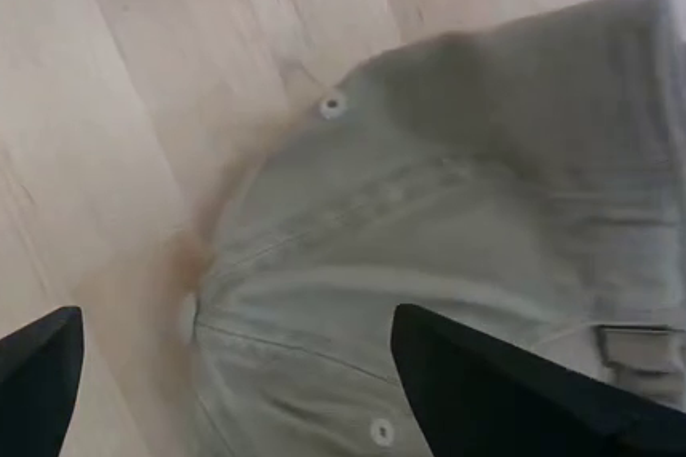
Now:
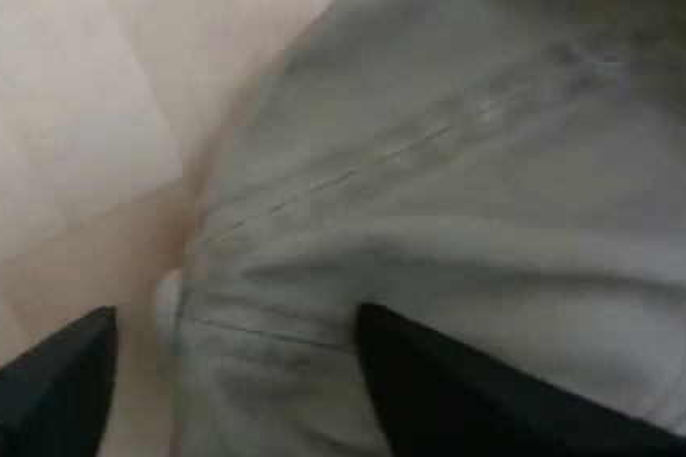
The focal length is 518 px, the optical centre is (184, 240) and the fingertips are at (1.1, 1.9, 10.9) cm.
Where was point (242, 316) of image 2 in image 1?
[234, 325]
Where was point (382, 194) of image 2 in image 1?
[325, 246]
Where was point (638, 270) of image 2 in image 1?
[475, 300]
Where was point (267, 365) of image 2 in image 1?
[250, 358]
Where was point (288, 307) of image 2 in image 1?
[264, 320]
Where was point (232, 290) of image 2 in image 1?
[229, 307]
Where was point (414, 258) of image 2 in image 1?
[339, 289]
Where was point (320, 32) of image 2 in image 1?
[285, 144]
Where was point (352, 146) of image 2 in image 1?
[306, 213]
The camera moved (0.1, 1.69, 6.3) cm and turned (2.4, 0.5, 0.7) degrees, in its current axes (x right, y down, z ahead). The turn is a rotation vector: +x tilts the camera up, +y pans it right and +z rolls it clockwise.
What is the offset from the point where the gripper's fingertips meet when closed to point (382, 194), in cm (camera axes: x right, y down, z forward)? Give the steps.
Match in image 1: (325, 246)
Lens distortion: small
With the camera's turn undone = (325, 246) rotated by (-2.4, -0.5, -0.7) degrees = (321, 266)
Shift in y = 266 - 194 = 72 px
Pixels from centre = 266 - 240 = 26 px
Depth = (focal length * move down - pixels from centre * move ahead) / shift = (518 * 1.69 - 26 * 6.3) / 72 = (875.42 - 163.8) / 72 = 711.62 / 72 = 9.9 cm
Right of the camera = (x - centre x) * depth / focal length = (382 - 184) * 9.9 / 518 = 3.8 cm
Down from the camera = (y - centre y) * depth / focal length = (194 - 240) * 9.9 / 518 = -0.9 cm
Offset = (right, down, depth) - fingertips = (3.8, -0.9, 9.9) - (1.1, 1.9, 10.9) = (2.7, -2.8, -1.0) cm
Between the fingers? no
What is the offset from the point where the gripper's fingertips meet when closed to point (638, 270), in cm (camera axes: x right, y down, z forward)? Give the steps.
Match in image 1: (475, 300)
Lens distortion: small
With the camera's turn undone = (475, 300) rotated by (-2.4, -0.5, -0.7) degrees = (472, 318)
Shift in x = 472 - 638 = -166 px
Pixels from centre = 472 - 184 = 288 px
Depth = (focal length * move right - pixels from centre * move ahead) / shift = (518 * 0.1 - 288 * 6.3) / (-166) = (51.8 - 1814.4) / (-166) = -1762.6 / (-166) = 10.6 cm
Right of the camera = (x - centre x) * depth / focal length = (638 - 184) * 10.6 / 518 = 9.3 cm
Down from the camera = (y - centre y) * depth / focal length = (270 - 240) * 10.6 / 518 = 0.6 cm
Offset = (right, down, depth) - fingertips = (9.3, 0.6, 10.6) - (1.1, 1.9, 10.9) = (8.2, -1.3, -0.3) cm
Between the fingers? no
